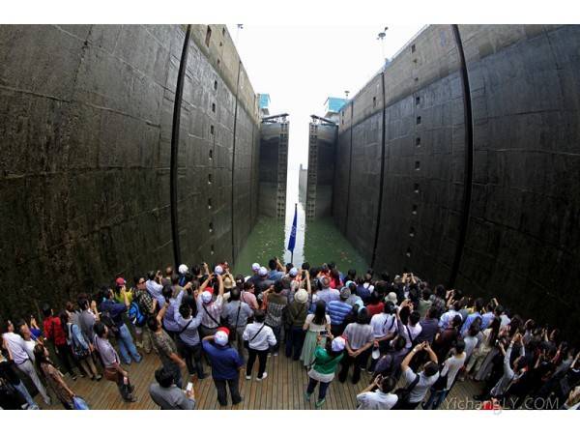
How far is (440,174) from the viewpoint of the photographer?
10.4 metres

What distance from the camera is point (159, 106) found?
8.16m

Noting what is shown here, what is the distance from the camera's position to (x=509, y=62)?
7.38 meters

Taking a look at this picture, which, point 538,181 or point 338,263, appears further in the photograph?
point 338,263

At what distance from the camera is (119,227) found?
6.58 metres

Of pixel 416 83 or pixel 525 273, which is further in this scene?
pixel 416 83

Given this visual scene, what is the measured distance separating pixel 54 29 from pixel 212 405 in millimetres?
6102

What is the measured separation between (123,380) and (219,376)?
1460 millimetres

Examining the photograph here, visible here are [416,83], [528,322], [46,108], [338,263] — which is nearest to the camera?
[46,108]

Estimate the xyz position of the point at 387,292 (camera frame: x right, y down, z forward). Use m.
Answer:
(1.82, 1.41, 5.78)

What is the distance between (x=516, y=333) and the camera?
15.6 ft

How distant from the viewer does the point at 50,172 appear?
4746mm

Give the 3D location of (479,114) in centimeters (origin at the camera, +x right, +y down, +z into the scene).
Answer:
(525, -284, 849)

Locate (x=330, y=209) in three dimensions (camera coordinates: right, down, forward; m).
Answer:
(3.88, -0.80, 29.78)

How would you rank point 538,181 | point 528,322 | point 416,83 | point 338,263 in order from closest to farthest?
point 528,322 → point 538,181 → point 416,83 → point 338,263

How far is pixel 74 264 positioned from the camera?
529 cm

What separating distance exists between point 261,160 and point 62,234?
25.0 metres

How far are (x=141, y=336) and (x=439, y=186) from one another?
971cm

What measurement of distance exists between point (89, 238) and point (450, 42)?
1155 centimetres

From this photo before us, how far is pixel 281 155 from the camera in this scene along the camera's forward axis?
28.2 m

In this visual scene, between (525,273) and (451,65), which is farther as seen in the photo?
(451,65)

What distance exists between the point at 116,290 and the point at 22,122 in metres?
3.40

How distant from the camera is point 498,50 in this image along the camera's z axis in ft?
25.7
